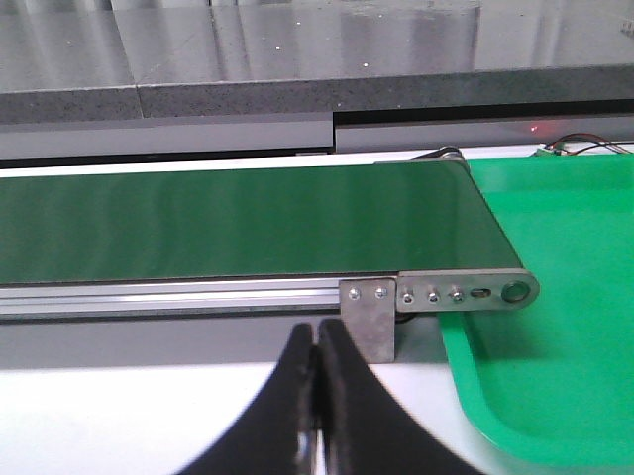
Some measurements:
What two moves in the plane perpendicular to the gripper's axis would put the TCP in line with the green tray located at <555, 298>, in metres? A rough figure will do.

right by 0.17, down by 0.10

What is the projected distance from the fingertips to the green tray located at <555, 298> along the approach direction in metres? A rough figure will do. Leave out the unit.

0.22

